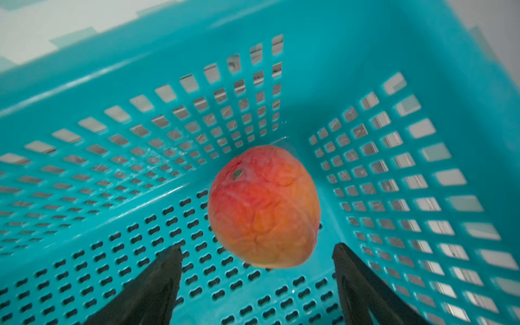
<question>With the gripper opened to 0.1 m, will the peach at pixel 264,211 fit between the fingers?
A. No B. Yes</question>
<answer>B.</answer>
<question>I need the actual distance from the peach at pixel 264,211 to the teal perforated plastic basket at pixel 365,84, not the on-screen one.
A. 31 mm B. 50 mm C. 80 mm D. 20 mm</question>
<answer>C.</answer>
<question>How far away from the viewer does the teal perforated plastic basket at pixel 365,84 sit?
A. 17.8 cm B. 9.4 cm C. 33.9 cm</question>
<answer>B.</answer>
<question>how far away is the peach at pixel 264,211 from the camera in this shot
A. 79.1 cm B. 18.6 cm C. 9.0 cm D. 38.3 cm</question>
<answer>C.</answer>
